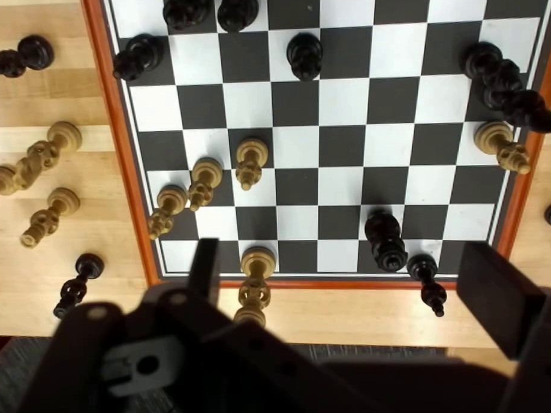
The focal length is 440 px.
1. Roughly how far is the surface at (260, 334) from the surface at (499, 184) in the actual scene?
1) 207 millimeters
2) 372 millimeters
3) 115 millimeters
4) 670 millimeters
2)
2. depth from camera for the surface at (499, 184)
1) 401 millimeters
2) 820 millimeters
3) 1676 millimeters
1)
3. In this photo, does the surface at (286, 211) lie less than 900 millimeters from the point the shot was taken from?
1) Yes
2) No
1)
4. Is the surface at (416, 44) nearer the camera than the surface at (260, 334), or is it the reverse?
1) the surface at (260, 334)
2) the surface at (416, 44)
1)
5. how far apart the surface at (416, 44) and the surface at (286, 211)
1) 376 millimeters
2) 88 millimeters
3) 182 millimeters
3)
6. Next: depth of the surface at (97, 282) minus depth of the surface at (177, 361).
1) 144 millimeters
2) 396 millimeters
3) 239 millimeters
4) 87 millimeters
2)
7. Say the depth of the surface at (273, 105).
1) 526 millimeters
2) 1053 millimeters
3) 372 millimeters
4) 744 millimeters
3)
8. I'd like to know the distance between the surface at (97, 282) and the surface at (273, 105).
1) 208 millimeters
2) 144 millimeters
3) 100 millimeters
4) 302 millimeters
4)
